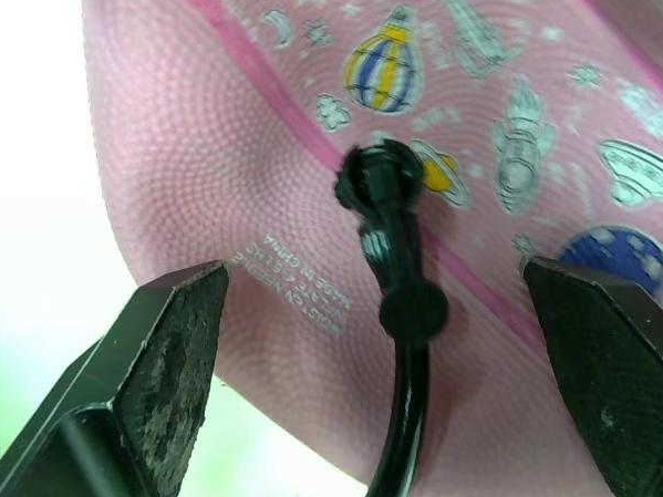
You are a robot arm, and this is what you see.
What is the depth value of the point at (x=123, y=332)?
6.6 cm
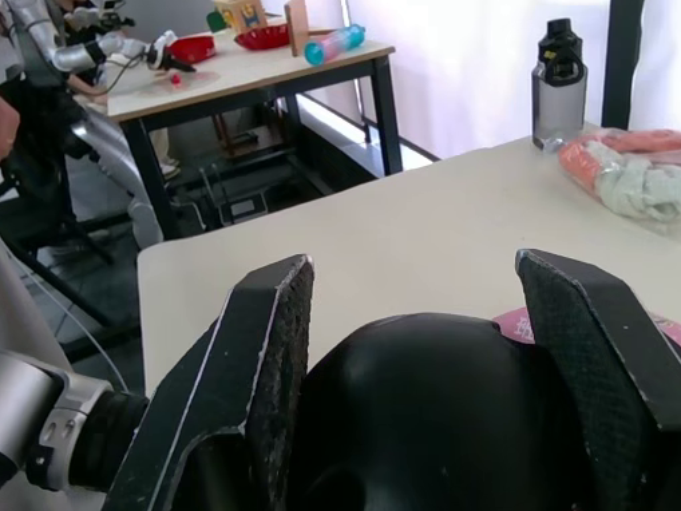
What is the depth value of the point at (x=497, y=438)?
6.6 cm
